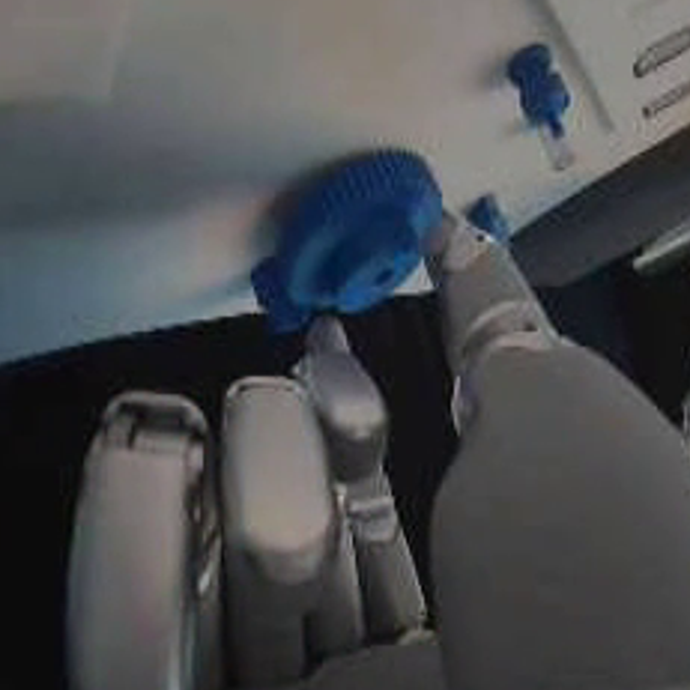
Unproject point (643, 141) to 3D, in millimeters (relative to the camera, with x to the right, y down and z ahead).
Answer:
(148, -91, 160)

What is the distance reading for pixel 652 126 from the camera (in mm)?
142

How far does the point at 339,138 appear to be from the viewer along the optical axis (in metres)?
0.11

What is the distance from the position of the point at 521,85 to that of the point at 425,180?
3.9 cm

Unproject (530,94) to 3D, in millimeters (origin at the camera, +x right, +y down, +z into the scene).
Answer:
(49, -59, 97)

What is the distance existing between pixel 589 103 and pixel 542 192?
0.247 ft

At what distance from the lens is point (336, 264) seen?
133 mm

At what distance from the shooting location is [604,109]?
0.12m

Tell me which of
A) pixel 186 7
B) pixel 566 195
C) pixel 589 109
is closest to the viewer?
pixel 186 7

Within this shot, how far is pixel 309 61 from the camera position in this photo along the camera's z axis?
8.2 centimetres

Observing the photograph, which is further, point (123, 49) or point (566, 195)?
point (566, 195)

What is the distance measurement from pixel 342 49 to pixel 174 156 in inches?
1.72

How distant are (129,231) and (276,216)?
0.05 m

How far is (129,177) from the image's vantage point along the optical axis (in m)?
0.09

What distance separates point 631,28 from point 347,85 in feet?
0.26

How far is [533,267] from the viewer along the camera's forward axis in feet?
1.19

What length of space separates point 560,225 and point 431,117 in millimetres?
202

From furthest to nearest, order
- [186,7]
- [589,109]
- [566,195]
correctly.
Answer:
1. [566,195]
2. [589,109]
3. [186,7]

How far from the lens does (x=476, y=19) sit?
82 millimetres

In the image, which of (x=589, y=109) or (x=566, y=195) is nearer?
(x=589, y=109)

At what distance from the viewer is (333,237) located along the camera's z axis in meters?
0.13

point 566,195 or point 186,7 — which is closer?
point 186,7

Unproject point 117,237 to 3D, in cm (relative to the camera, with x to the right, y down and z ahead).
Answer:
(-6.5, -2.5, 10.6)
